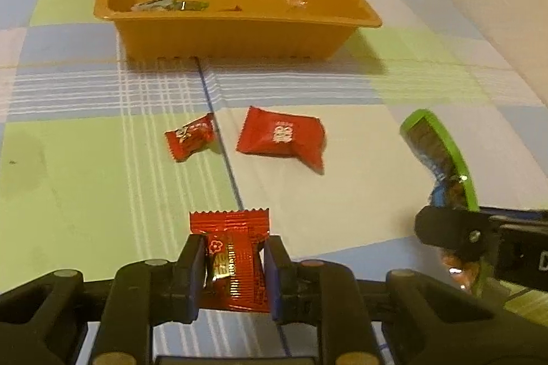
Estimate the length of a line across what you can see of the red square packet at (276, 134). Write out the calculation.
True span ≈ 6.6 cm
Endpoints: (243, 126), (323, 147)
Apparent span = √((323 - 243)² + (147 - 126)²) = 83 px
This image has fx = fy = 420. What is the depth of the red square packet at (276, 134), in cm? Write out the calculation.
Depth = focal length × true span / apparent span = 420 × 6.6 / 83 = 33.4 cm
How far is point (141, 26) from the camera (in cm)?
34.5
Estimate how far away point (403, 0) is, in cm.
58.5
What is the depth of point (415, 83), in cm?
43.7
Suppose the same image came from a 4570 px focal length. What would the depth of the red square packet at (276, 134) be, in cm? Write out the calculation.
Depth = focal length × true span / apparent span = 4570 × 6.6 / 83 = 363.4 cm
